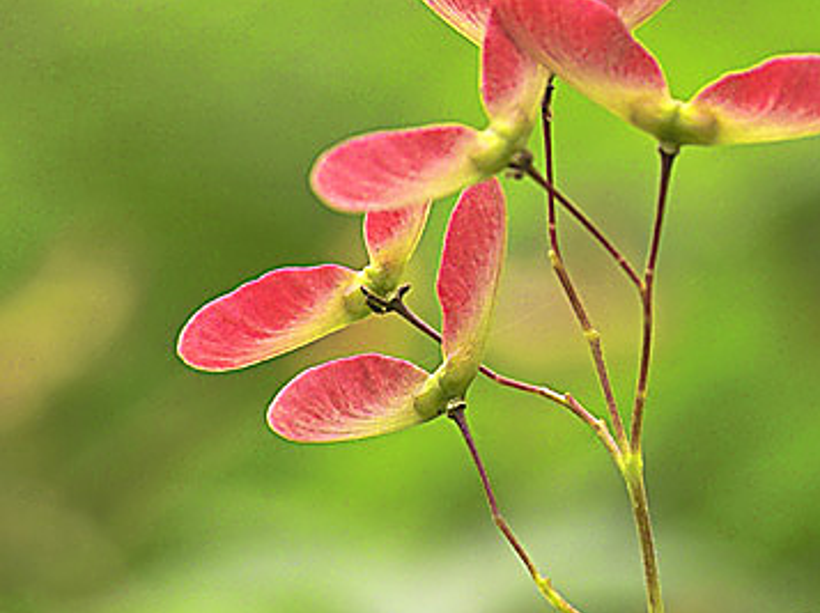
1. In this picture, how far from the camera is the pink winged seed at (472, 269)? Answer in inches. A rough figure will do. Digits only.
8
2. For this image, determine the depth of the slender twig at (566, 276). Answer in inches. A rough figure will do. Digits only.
8
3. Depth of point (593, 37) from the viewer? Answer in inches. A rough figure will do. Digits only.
8
